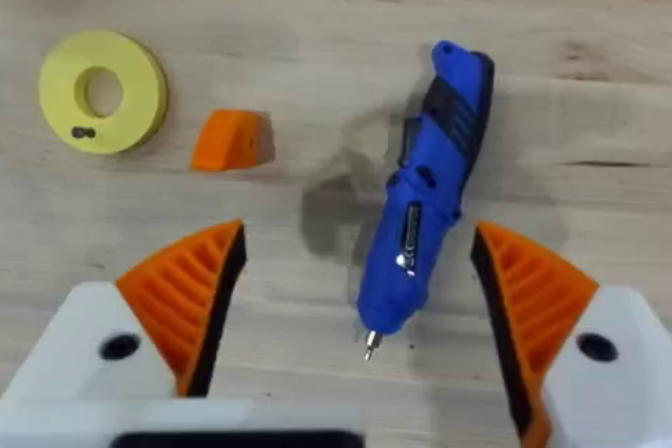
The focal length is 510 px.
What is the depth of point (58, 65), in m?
0.368
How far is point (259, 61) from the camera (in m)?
0.375
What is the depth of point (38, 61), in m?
0.384
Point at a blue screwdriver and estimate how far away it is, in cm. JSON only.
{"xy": [444, 132], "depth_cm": 33.7}
